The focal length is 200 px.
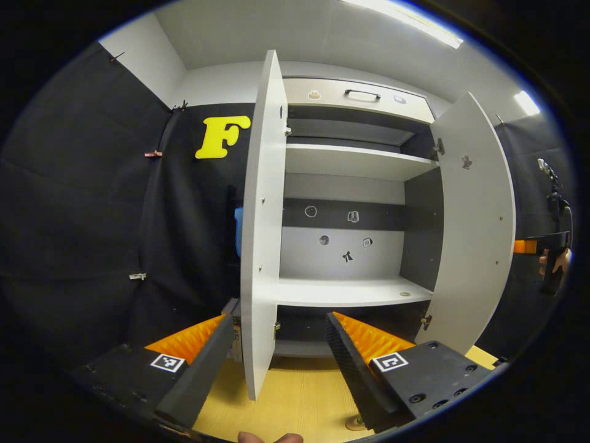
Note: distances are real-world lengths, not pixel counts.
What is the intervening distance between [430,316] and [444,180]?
0.46m

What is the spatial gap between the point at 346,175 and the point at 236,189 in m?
0.53

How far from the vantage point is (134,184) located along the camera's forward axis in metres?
0.70

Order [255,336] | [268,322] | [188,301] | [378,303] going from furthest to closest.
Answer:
[188,301] > [378,303] > [268,322] > [255,336]

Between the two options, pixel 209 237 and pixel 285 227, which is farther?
pixel 209 237

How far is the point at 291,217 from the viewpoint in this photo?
0.76m

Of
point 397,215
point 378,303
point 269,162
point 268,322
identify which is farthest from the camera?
point 397,215

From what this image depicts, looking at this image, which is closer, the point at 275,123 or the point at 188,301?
the point at 275,123

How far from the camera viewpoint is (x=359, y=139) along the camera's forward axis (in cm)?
71.9

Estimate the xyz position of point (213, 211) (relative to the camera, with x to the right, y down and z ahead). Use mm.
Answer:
(-400, -55, 909)

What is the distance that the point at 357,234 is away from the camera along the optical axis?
0.75 metres

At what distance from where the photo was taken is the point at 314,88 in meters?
0.48

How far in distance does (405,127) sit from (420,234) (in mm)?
430

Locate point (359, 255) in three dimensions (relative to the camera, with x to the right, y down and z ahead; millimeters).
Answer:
(258, 150, 745)

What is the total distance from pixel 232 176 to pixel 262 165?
76.4 centimetres

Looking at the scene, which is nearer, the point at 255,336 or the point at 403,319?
the point at 255,336

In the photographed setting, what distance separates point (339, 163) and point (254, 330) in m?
0.58

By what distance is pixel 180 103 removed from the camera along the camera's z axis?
0.96 metres

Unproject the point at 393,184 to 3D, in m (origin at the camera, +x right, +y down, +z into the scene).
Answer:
(0.416, -0.175, 0.746)

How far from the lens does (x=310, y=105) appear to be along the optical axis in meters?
0.49

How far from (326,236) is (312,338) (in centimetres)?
43.2

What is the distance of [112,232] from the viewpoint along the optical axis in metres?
0.57

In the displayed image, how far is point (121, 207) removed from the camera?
0.62 m
